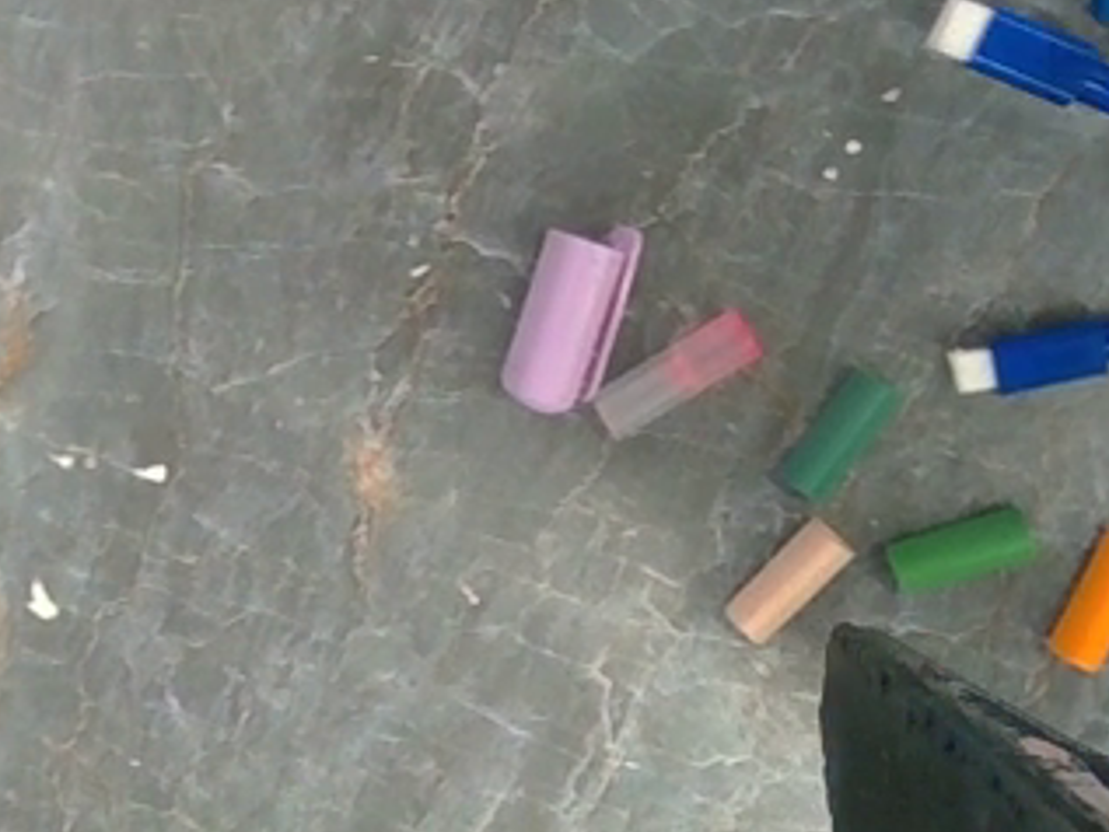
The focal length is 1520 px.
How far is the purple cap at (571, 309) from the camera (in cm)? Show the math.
Actual span: about 4.0 cm
Endpoints: (540, 414), (593, 240)
Apparent span = sqrt((593 - 540)^2 + (414 - 240)^2) = 182 px
Distance from the camera = focal length * actual span / apparent span = 1520 * 4.0 / 182 = 33.4 cm
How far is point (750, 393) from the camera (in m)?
0.349
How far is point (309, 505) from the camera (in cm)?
37.6
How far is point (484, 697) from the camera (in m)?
0.373
